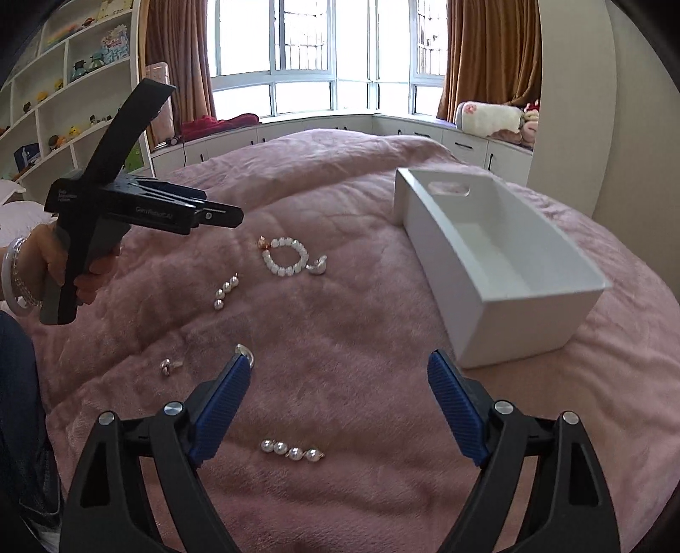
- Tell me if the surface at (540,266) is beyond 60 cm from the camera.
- no
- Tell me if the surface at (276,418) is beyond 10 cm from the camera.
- yes
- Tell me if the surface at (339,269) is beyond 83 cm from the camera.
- no
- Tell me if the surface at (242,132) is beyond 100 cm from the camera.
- yes
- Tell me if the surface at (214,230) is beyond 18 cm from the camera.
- yes
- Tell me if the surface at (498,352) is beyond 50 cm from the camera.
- no
